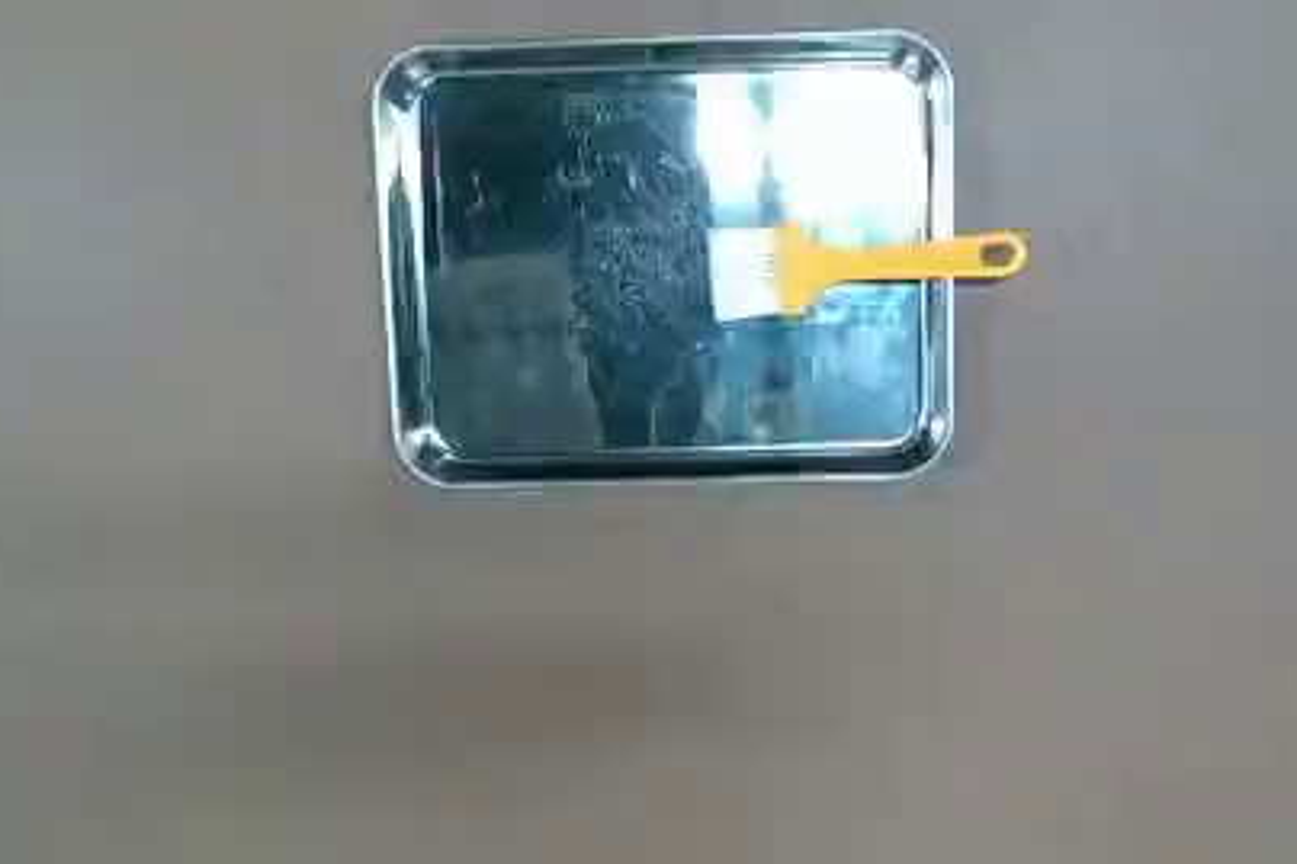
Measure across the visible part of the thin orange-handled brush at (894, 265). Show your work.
True size ≈ 14.6 cm
Edges: (710, 275), (1025, 259)
Size in the image = √((1025 - 710)² + (275 - 259)²) = 315 px
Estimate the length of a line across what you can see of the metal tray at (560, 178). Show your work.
True size ≈ 20.5 cm
Edges: (661, 39), (668, 476)
Size in the image = √((668 - 661)² + (476 - 39)²) = 437 px
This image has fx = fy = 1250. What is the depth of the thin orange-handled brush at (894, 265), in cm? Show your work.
Depth = focal length × true size / size in the image = 1250 × 14.6 / 315 = 57.9 cm
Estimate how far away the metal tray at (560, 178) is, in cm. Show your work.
Depth = focal length × true size / size in the image = 1250 × 20.5 / 437 = 58.6 cm
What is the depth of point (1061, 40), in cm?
57.4
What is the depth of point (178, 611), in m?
0.626
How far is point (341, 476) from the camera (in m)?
0.613
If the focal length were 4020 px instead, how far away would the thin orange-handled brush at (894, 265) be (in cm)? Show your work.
Depth = focal length × true size / size in the image = 4020 × 14.6 / 315 = 186.3 cm
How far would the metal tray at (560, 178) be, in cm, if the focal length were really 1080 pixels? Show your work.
Depth = focal length × true size / size in the image = 1080 × 20.5 / 437 = 50.7 cm
